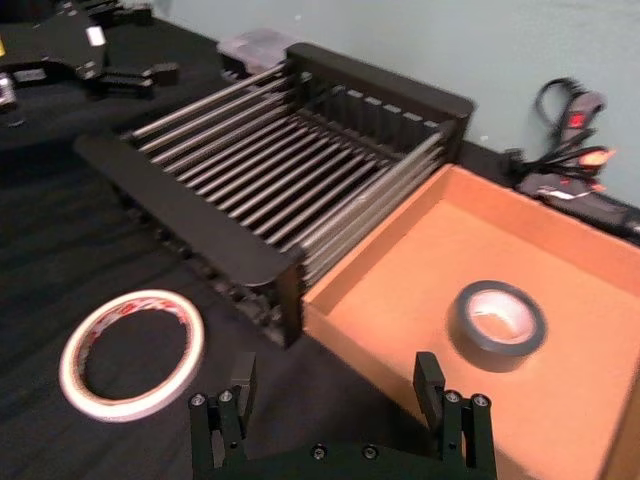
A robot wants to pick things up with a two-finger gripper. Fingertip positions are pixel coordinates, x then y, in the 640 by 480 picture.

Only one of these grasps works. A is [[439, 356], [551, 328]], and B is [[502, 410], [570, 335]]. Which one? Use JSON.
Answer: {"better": "A", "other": "slips"}

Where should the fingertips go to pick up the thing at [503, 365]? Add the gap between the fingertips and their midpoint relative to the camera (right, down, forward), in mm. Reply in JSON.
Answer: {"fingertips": [[438, 301], [548, 365]], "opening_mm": 82, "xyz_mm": [119, 61, 279]}

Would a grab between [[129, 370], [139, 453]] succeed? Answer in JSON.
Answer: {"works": true}

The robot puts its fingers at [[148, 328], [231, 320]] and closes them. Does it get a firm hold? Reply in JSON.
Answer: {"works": false, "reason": "blocked"}

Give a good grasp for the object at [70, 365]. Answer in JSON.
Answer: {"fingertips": [[54, 411], [105, 375]]}

